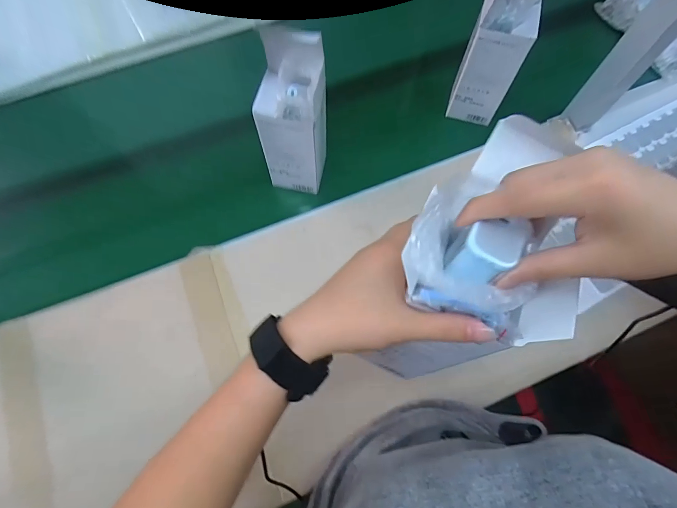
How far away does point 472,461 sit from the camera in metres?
0.206

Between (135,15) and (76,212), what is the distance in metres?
0.433

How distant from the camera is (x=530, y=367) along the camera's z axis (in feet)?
1.511

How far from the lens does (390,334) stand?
0.221 m

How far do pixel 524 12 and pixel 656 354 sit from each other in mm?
553

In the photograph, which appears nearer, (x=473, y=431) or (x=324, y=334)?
(x=324, y=334)

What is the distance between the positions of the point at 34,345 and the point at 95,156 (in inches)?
19.98

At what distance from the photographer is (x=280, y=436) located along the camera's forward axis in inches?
18.09

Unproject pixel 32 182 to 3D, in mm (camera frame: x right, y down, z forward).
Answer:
(-623, -146, 756)

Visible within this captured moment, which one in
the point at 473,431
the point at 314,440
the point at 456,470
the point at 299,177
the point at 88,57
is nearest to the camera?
the point at 456,470

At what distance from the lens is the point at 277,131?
0.468 metres

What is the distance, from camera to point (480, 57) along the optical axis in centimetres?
52.0

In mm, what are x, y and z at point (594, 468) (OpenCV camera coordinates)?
(126, 106, 182)

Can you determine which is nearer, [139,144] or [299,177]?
[299,177]

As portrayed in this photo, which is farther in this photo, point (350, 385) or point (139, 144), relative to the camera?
point (139, 144)

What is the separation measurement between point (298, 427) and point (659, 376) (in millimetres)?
581

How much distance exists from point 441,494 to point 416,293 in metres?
0.103

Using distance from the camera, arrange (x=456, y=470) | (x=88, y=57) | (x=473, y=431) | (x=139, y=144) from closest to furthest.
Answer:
(x=456, y=470), (x=473, y=431), (x=88, y=57), (x=139, y=144)

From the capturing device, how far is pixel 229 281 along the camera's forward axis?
0.535m

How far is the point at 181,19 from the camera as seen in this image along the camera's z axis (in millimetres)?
696

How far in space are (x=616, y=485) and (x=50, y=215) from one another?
3.251 feet

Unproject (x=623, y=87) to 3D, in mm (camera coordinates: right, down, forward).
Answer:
(397, -232, 516)

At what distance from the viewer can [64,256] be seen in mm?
824
